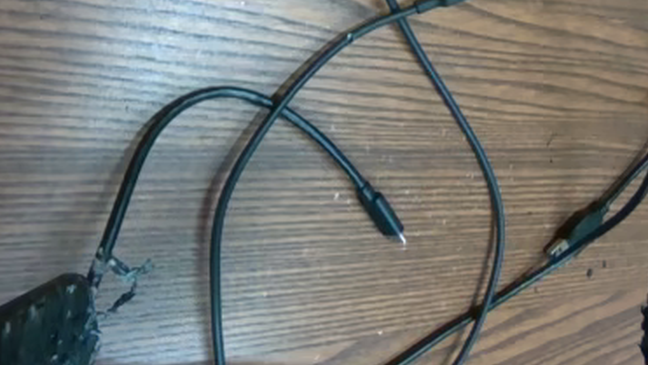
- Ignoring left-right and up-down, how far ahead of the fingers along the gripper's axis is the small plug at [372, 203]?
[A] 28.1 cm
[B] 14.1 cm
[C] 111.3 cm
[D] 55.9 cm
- B
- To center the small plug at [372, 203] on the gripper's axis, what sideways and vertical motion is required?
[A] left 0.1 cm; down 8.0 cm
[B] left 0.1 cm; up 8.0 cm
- A
